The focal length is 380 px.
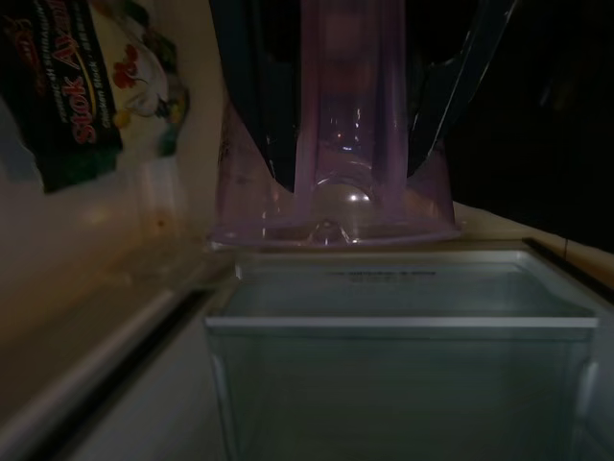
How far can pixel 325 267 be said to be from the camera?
62.6 cm

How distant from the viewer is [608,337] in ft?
1.251

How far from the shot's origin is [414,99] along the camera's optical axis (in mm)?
75

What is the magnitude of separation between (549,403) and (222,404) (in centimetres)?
40.0

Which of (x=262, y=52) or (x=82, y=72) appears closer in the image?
(x=262, y=52)

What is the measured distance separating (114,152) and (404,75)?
0.894 feet

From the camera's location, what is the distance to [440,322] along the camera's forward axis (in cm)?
42.0

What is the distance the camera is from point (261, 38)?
0.209 feet

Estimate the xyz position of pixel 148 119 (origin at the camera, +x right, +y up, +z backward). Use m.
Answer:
(-0.131, 0.097, -0.308)

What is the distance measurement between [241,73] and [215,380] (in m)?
0.472

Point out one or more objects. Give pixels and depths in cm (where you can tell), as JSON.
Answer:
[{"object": "green packet", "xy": [68, 97], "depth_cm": 24.9}, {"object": "clear purple plastic cup", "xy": [336, 181]}]

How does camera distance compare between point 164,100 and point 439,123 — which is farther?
point 164,100

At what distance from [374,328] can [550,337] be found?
192 millimetres

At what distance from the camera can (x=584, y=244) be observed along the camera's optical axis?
0.657 meters

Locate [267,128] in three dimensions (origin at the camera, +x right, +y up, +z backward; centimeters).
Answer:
(-0.8, 2.2, -7.7)

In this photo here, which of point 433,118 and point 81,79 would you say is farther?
point 81,79

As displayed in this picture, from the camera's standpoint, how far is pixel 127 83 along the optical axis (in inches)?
11.06

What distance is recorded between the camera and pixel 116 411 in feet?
0.987
